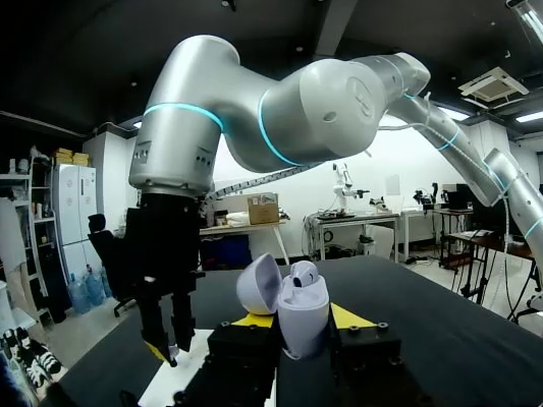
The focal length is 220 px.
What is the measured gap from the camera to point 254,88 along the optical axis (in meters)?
0.208

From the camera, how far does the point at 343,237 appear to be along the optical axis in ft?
9.958

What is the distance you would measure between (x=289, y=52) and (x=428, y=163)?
114.38 inches

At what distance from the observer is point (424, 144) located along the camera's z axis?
296.0 cm

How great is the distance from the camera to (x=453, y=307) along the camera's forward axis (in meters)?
0.238

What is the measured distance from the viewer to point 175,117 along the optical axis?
0.579ft

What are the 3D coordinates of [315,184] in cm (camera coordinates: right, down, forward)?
(62.7, -27.7, 306.2)

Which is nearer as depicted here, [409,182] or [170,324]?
[170,324]

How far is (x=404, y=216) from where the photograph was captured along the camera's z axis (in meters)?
2.478

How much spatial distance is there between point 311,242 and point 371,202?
3.061 ft

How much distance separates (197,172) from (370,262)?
1.900 feet

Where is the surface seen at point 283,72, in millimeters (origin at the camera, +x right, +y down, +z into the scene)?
(108, -2117, 3011)

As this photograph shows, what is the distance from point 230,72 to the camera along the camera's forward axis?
0.671 feet

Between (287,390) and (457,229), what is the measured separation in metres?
3.597

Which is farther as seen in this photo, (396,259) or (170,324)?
(396,259)

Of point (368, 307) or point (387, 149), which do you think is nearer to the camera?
point (368, 307)

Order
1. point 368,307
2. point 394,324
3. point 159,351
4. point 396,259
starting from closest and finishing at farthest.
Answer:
1. point 159,351
2. point 394,324
3. point 368,307
4. point 396,259

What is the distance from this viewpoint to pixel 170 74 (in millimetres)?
180

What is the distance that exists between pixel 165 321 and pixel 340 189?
2.605 metres

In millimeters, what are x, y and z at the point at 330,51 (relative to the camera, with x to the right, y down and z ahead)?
(669, -2056, 2260)

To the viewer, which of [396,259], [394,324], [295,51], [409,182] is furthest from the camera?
[409,182]

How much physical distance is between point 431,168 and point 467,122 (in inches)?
70.41

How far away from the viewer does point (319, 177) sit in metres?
3.062
